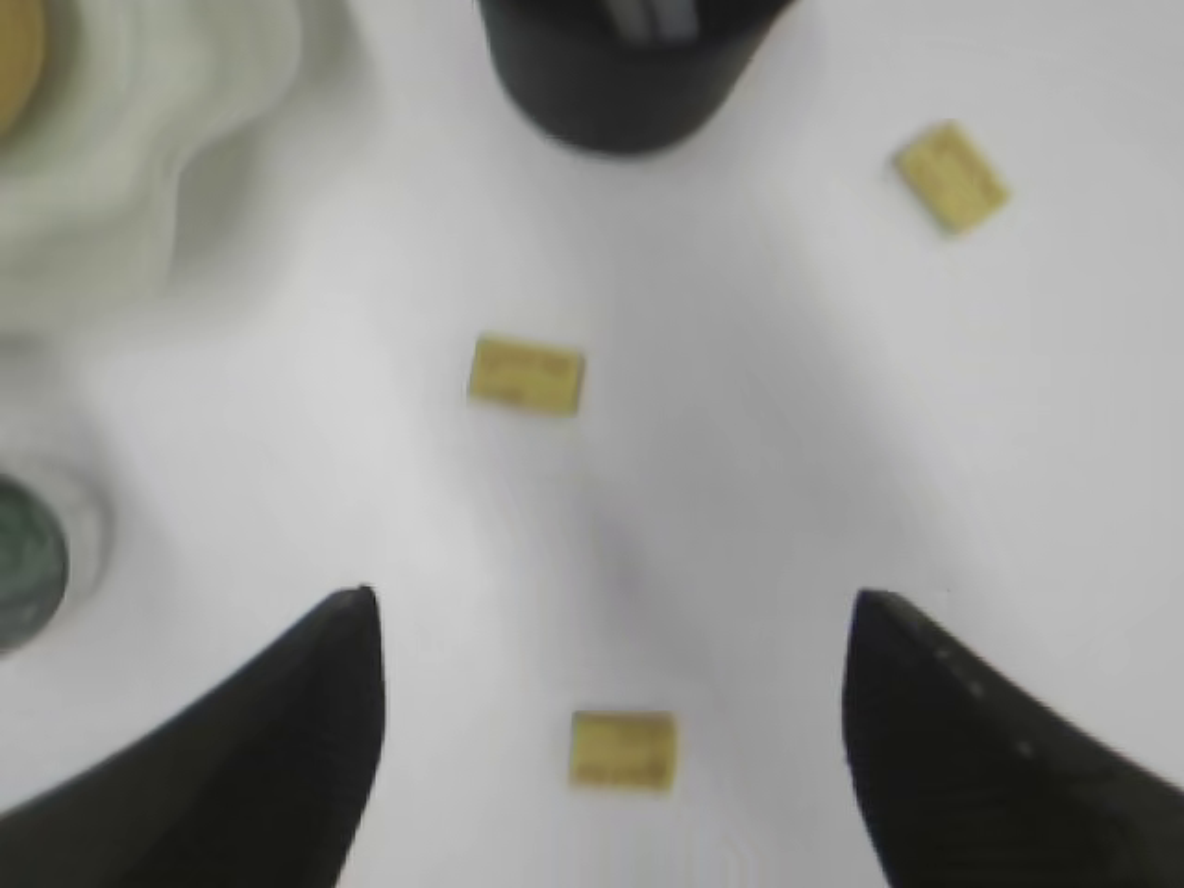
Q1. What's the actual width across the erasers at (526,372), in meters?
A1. 0.021 m.

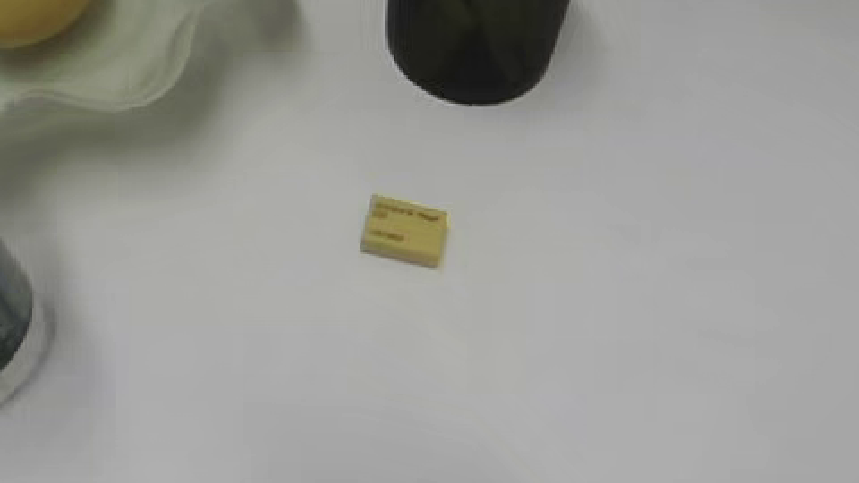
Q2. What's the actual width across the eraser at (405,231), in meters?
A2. 0.032 m.

